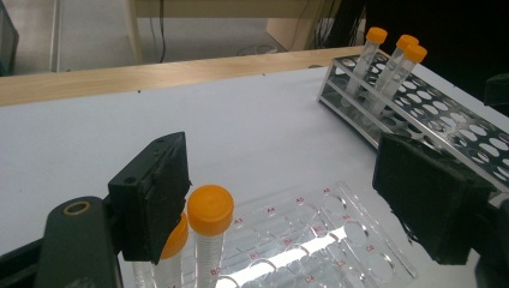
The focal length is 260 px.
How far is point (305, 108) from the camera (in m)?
0.392
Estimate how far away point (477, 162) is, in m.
0.247
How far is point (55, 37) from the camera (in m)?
1.748
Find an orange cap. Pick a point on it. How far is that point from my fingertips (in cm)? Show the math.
Where the fingertips would meet: pixel (277, 148), depth ≈ 11.2 cm
Orange cap: pixel (210, 201), depth ≈ 11.6 cm
Ahead = object depth − fingertip depth = 11.6 − 11.2 = 0.4 cm
Right of the fingertips ≈ -2.9 cm
Down from the fingertips ≈ 2.3 cm
Distance = √(ahead² + right² + down²) = √(0.4² + (-2.9)² + 2.3²) = 3.7 cm
